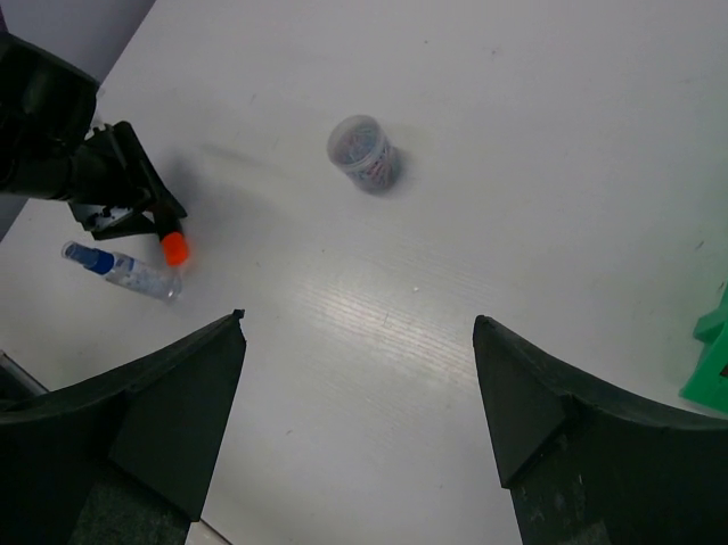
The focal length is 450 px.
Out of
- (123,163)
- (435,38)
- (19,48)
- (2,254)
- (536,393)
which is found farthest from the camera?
(2,254)

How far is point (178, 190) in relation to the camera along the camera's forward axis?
0.56 metres

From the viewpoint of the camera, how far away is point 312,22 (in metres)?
0.58

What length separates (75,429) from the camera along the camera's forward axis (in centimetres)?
6.8

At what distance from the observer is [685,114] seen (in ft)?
1.25

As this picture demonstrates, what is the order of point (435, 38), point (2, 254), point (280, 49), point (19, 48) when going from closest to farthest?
point (19, 48) < point (435, 38) < point (280, 49) < point (2, 254)

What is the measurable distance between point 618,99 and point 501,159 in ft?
0.39

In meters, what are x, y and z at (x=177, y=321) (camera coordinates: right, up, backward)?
(-0.207, -0.054, -0.499)

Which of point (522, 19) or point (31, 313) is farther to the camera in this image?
point (31, 313)

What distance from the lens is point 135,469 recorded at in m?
0.08

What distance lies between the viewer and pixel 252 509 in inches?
15.96

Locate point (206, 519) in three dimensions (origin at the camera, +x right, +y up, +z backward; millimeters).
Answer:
(-146, -230, -417)

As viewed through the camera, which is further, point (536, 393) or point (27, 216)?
point (27, 216)

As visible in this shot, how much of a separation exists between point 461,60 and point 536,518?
48.5 centimetres

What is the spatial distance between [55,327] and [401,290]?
1.461 ft

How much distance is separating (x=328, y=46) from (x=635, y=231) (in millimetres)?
413

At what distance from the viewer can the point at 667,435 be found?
0.163 ft

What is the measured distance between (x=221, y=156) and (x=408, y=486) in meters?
0.43

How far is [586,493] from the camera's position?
0.07 meters

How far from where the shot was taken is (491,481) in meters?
0.35

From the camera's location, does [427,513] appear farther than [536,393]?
Yes

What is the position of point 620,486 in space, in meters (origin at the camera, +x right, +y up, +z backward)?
(0.035, -0.029, -0.060)

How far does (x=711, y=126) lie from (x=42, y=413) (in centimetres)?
48.4
